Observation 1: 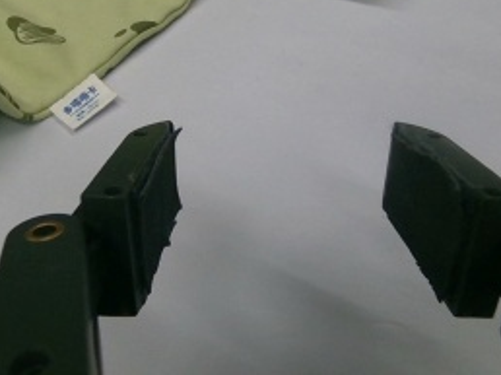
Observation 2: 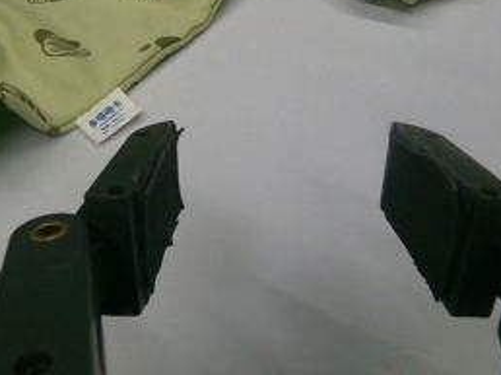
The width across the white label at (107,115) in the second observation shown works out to 2.5 cm.
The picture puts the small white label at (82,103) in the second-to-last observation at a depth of 18.9 cm.
